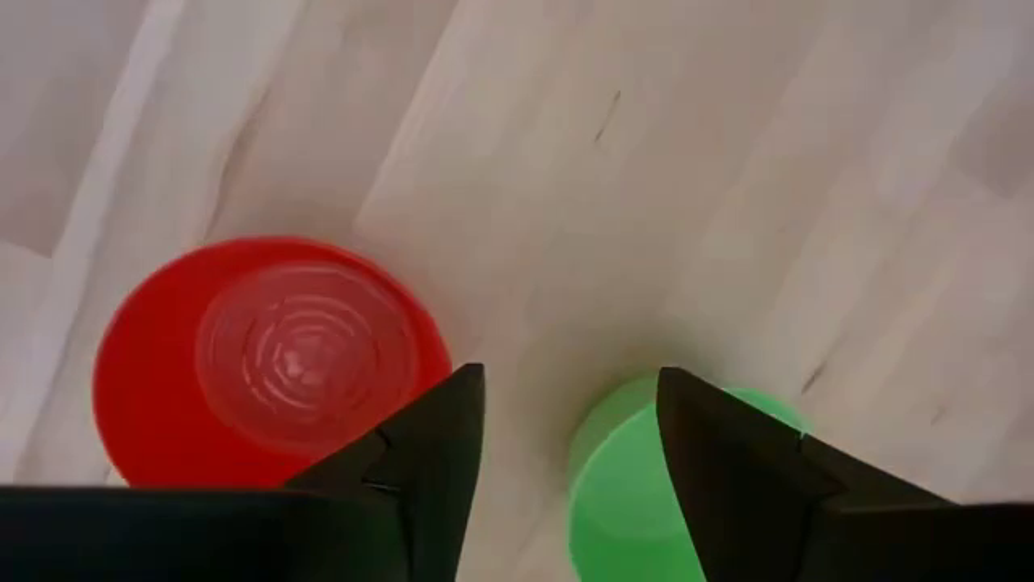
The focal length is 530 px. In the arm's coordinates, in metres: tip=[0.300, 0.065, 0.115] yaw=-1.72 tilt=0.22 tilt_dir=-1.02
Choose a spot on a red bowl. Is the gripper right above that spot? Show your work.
Red bowl: pixel (270, 346)
Where the gripper would land: (496, 282)
Gap right in the image ~ -0.096 m
Gap up in the image ~ -0.025 m
Image right, in the arm's axes = (cos(yaw), sin(yaw)) = (cos(-1.72), sin(-1.72)) = (-0.149, -0.989)
Image up, in the arm's axes = (-sin(yaw), cos(yaw)) = (0.989, -0.149)
Move = gap right * image right + gap up * image up = -0.096 * (-0.149, -0.989) + (-0.025) * (0.989, -0.149) = (-0.010, 0.099) m
Goal = tip + move = (0.300, 0.065) + (-0.010, 0.099) = (0.290, 0.164) m
Length of the move = sqrt((-0.010)**2 + 0.099**2) = 0.100 m
Lined up (within 0.02 m)? 0.100 >= 0.02, so no
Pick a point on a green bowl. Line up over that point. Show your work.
Green bowl: pixel (630, 544)
Where the gripper would land: (496, 282)
Gap right in the image ~ 0.072 m
Gap up in the image ~ -0.147 m
Image right, in the arm's axes = (cos(yaw), sin(yaw)) = (cos(-1.72), sin(-1.72)) = (-0.149, -0.989)
Image up, in the arm's axes = (-sin(yaw), cos(yaw)) = (0.989, -0.149)
Move = gap right * image right + gap up * image up = 0.072 * (-0.149, -0.989) + (-0.147) * (0.989, -0.149) = (-0.156, -0.049) m
Goal = tip + move = (0.300, 0.065) + (-0.156, -0.049) = (0.144, 0.016) m
Length of the move = sqrt((-0.156)**2 + (-0.049)**2) = 0.164 m
Already lined up (within 0.02 m)? 0.164 >= 0.02, so no
